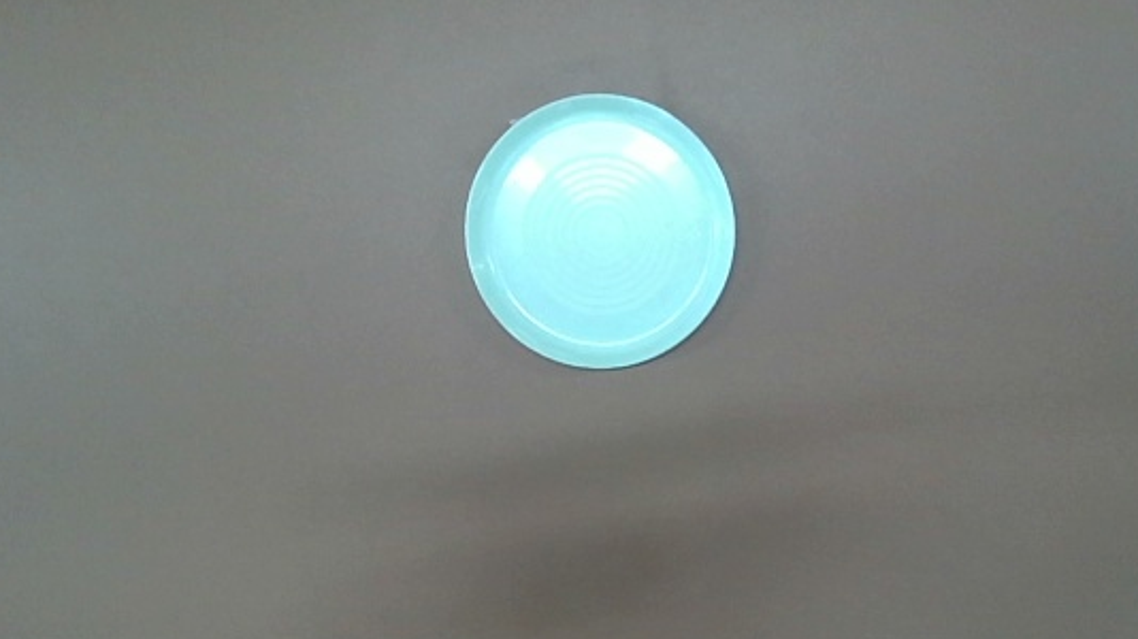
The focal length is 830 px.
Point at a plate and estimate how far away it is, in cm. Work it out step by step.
Pixel: (602, 216)
Opposite edges: (599, 94), (599, 367)
Size in pixels = 367 - 94 = 273 px
True size ≈ 18.6 cm
Depth = focal length · true size / size in pixels = 830 · 18.6 / 273 = 56.5 cm
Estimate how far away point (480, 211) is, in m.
0.572
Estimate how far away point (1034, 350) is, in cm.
58.8
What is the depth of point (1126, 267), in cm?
57.7
